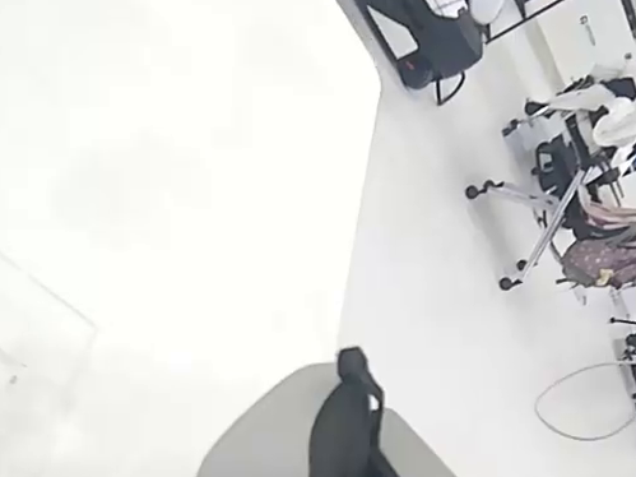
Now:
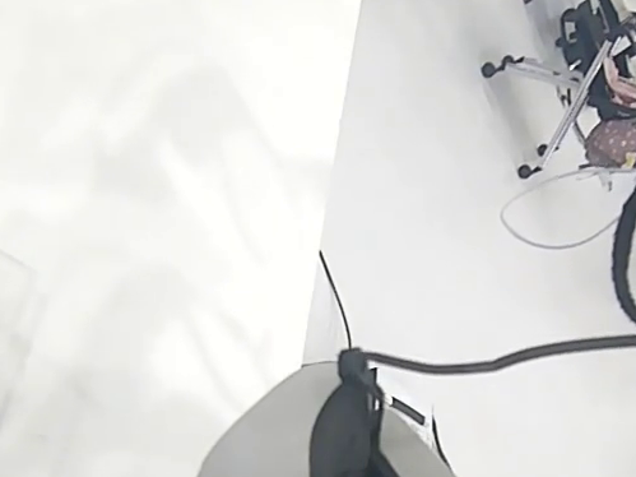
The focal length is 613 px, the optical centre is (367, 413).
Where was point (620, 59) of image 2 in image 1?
[592, 186]
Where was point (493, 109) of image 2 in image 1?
[477, 226]
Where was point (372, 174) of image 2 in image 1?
[363, 280]
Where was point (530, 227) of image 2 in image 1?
[513, 336]
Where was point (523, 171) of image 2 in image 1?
[504, 283]
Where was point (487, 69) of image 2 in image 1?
[470, 191]
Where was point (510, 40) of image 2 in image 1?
[491, 167]
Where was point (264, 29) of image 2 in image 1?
[292, 136]
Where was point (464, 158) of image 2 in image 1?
[449, 270]
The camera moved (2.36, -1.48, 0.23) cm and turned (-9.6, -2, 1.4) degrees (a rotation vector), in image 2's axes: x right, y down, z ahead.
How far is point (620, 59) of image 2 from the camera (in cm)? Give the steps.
Match in image 1: (592, 186)
Lens distortion: too large to triangulate
Depth ≈ 287.9 cm
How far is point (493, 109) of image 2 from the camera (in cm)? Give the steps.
Match in image 1: (477, 226)
Lens distortion: small
Corrected for the turn = (477, 226) rotated by (9.6, 2, -1.4) degrees = (502, 101)
Shift in x = 502 − 493 = 9 px, too small to triangulate
Depth ≈ 266.0 cm
